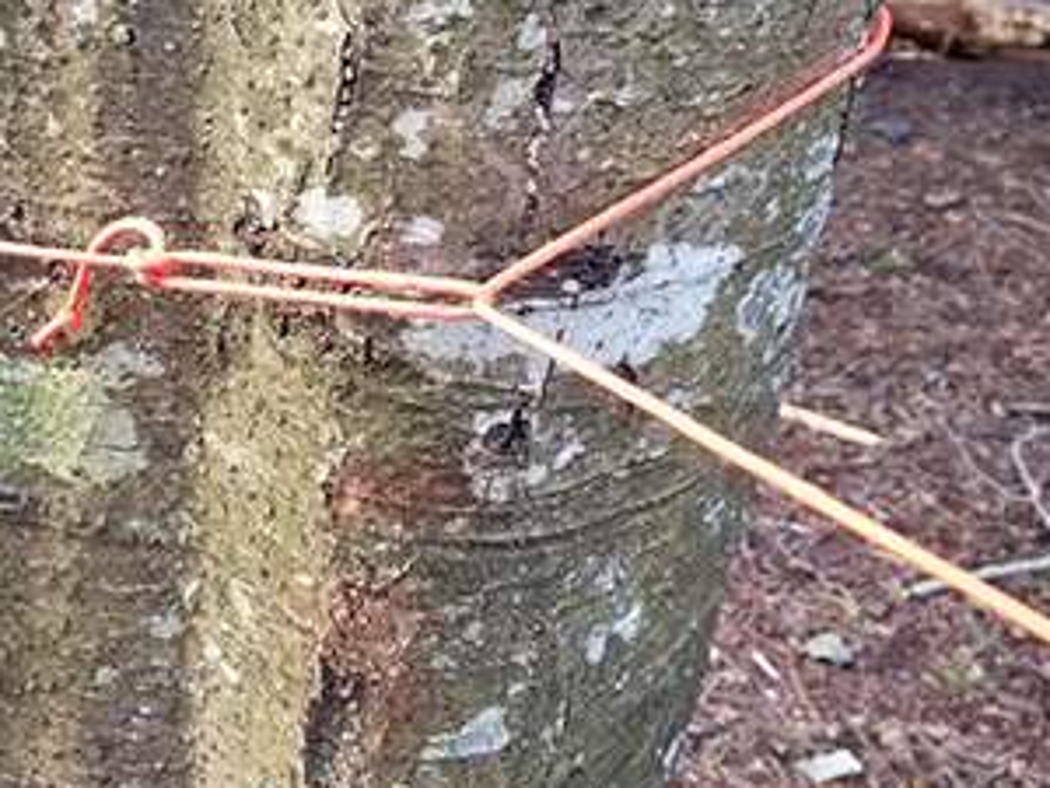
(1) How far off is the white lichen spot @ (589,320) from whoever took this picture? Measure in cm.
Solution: 91.4
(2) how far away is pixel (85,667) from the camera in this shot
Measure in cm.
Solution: 102.9
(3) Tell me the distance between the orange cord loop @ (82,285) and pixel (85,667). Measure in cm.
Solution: 15.4
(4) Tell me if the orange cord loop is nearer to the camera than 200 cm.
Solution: Yes
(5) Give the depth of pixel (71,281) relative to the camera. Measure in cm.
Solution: 96.1
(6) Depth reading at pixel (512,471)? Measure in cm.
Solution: 93.1
